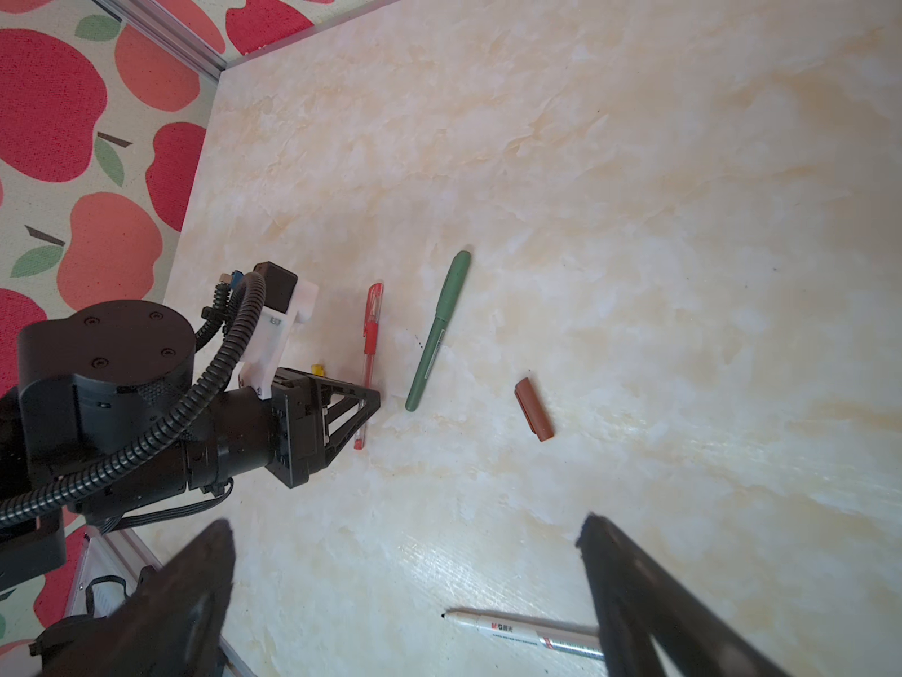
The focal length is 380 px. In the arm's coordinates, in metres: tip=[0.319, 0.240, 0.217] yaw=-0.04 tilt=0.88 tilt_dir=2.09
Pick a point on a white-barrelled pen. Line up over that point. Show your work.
White-barrelled pen: pixel (561, 640)
Spot straight below the gripper: (566, 472)
Error right in the image ≈ -0.010 m
Error up in the image ≈ -0.095 m
Image right, in the arm's axes = (cos(yaw), sin(yaw)) = (cos(-0.04), sin(-0.04)) = (0.999, -0.040)
Image up, in the arm's axes = (-sin(yaw), cos(yaw)) = (0.040, 0.999)
Move = error right × image right + error up × image up = -0.010 × (0.999, -0.040) + (-0.095) × (0.040, 0.999) = (-0.014, -0.095) m
Target = tip + move = (0.319, 0.240) + (-0.014, -0.095) = (0.305, 0.145) m
Distance to move = √((-0.014)² + (-0.095)²) = 0.096 m
Lined up to begin with (within 0.02 m)? 0.096 ≥ 0.02, so no
